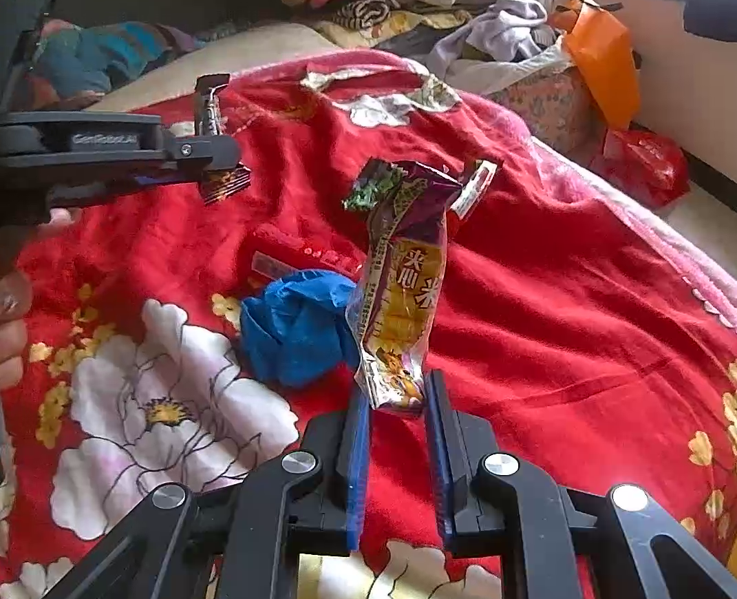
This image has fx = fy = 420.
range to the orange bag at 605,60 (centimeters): 103.3
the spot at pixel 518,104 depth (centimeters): 118.7
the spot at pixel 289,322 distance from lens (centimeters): 20.1
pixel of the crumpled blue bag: 292,329
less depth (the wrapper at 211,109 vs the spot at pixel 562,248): wrapper at 211,109
